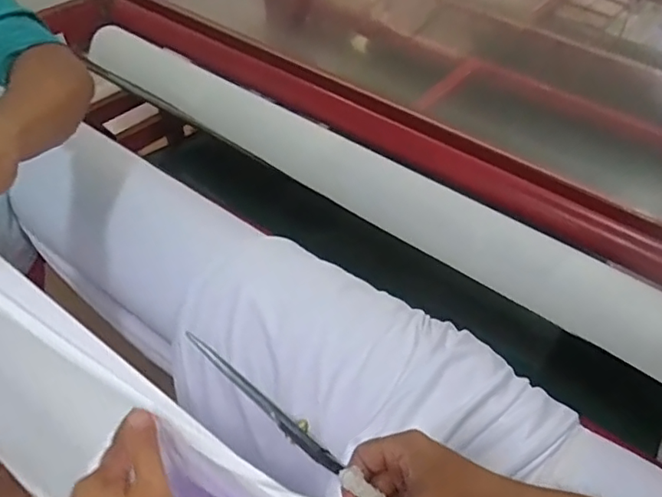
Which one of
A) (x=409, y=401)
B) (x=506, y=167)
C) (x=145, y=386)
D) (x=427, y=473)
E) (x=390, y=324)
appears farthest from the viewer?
(x=506, y=167)

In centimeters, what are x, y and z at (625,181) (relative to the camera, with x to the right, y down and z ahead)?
(67.4, -15.3, 116.5)

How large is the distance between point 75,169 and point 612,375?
1399 mm

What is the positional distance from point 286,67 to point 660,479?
4.170 ft

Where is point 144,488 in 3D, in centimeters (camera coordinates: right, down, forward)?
(-13.2, 17.2, 40.0)

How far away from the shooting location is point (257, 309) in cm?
74.4

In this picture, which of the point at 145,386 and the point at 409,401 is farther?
the point at 409,401

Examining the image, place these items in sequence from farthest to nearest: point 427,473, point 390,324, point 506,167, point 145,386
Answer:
point 506,167, point 390,324, point 145,386, point 427,473

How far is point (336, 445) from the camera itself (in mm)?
636

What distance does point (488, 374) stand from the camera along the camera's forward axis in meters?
0.625

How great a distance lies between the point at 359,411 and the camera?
0.642 metres

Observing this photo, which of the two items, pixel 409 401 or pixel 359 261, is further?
pixel 359 261

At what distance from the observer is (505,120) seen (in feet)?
4.532

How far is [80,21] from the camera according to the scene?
167.7cm

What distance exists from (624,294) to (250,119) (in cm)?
93.3

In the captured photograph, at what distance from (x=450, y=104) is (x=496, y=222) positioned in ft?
1.996

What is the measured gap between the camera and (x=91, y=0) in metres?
1.662

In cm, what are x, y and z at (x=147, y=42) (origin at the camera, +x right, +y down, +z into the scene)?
(-50.4, -57.6, 154.5)

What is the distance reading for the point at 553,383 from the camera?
5.258ft

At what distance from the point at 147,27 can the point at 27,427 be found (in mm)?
1188

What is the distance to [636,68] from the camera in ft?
5.255

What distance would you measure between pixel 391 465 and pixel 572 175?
3.613 feet
